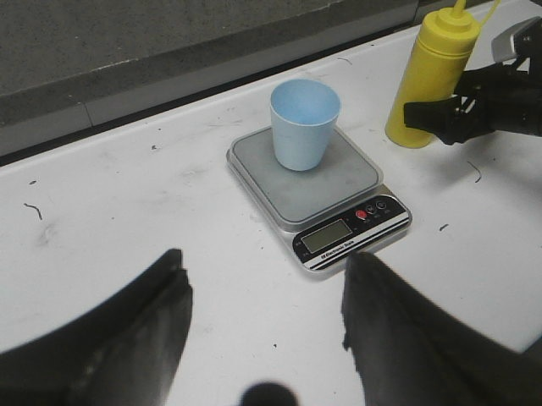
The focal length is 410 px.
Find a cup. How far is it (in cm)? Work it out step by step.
Pixel: (306, 106)
Endpoints: (305, 79), (305, 170)
Apparent size = 170 - 79 = 91 px
Actual size ~ 10.0 cm
Distance = focal length * actual size / apparent size = 410 * 10.0 / 91 = 45.1 cm
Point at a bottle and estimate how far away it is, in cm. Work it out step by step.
Pixel: (449, 33)
Endpoints: (408, 62), (457, 83)
Apparent size = sqrt((457 - 408)**2 + (83 - 62)**2) = 53 px
Actual size ~ 6.0 cm
Distance = focal length * actual size / apparent size = 410 * 6.0 / 53 = 46.4 cm
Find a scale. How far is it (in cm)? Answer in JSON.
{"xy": [330, 211], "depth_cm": 45.0}
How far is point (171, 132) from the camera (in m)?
0.57
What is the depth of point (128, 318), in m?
0.08
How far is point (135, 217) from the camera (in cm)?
47.6
